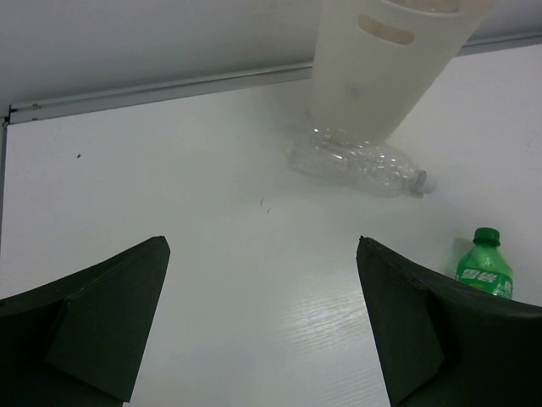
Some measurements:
Centering the tool tip on the green bottle at x=483, y=269 calls for a sideways translation of 27.1 cm right.
Projected onto the approach axis, the distance from the fingertips to the green bottle at x=483, y=269 comes to 12.0 cm.
